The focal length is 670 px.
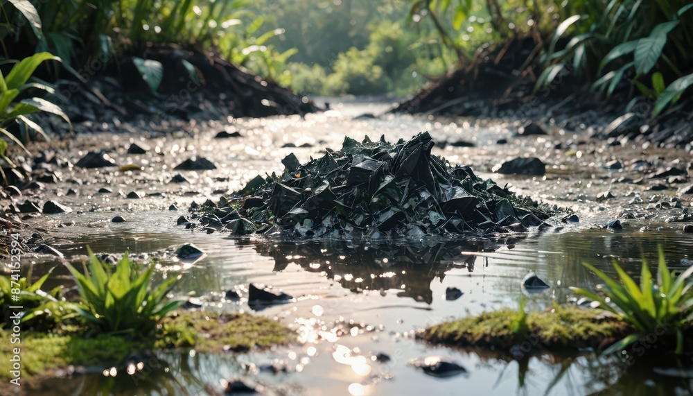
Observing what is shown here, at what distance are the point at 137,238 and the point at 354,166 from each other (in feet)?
4.51

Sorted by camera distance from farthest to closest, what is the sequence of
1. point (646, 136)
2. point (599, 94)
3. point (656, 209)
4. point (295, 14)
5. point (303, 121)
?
point (295, 14)
point (303, 121)
point (599, 94)
point (646, 136)
point (656, 209)

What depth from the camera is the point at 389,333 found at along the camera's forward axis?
2418 millimetres

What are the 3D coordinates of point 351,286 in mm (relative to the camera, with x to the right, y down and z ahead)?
(23, 393, 2980)

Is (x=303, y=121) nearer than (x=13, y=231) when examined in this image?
No

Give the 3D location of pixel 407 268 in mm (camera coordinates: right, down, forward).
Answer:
(297, 347, 3270)

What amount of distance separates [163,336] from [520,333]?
4.07ft

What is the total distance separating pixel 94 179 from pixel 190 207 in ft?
5.69

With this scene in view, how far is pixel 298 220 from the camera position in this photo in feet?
13.3

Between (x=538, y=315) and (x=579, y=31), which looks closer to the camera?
(x=538, y=315)

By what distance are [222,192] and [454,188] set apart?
2096 millimetres

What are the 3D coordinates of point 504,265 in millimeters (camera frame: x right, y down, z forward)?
(775, 334, 3277)

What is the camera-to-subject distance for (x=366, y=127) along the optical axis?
11672 millimetres

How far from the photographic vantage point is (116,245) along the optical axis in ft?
12.1

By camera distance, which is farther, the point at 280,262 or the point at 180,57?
the point at 180,57

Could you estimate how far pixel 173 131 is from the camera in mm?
9938

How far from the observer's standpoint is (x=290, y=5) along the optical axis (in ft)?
148

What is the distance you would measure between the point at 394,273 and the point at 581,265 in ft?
2.99

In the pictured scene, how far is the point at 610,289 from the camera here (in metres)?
2.36

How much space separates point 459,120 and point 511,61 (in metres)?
1.72

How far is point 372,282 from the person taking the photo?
3.04 meters

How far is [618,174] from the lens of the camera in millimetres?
6328

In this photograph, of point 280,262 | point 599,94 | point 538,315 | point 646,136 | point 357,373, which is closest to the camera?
point 357,373
